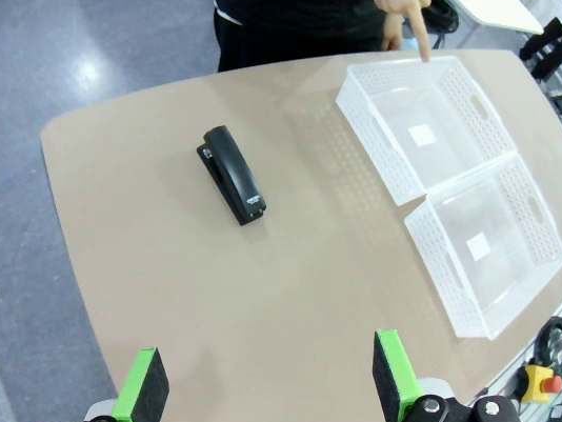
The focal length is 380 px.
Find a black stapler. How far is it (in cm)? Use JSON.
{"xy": [219, 152], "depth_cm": 43.6}
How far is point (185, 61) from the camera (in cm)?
166.5
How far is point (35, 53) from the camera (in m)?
1.567
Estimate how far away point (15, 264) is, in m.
1.273
